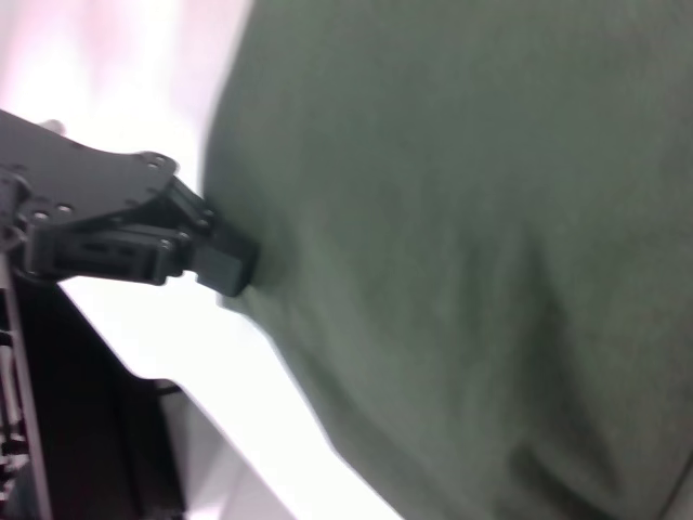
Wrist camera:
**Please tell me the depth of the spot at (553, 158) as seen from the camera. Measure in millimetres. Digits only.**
212

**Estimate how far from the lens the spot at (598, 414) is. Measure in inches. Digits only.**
8.1

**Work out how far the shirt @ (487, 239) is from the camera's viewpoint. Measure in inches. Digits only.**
8.9

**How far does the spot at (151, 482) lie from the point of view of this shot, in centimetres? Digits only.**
71.1

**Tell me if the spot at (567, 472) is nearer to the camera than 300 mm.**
Yes.

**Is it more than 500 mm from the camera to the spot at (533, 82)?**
No.

